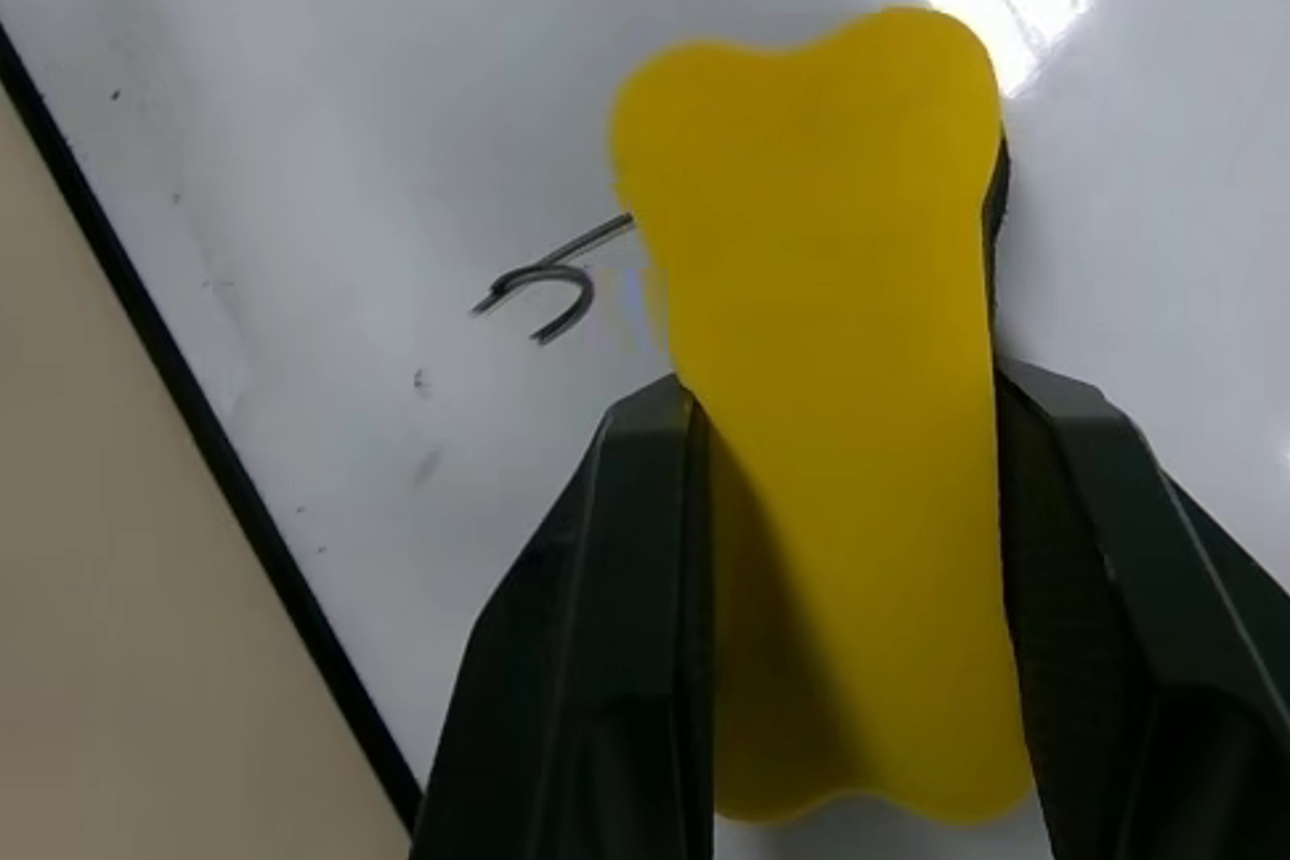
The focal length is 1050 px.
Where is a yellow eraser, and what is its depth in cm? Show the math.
Pixel: (821, 388)
Opposite edges: (795, 49), (893, 801)
Span in pixels = sqrt((893 - 795)^2 + (801 - 49)^2) = 758 px
Real span ≈ 6.5 cm
Depth = focal length * real span / span in pixels = 1050 * 6.5 / 758 = 9.0 cm
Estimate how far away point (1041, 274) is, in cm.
11.0
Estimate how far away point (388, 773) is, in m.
0.119
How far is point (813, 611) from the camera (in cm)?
8.6
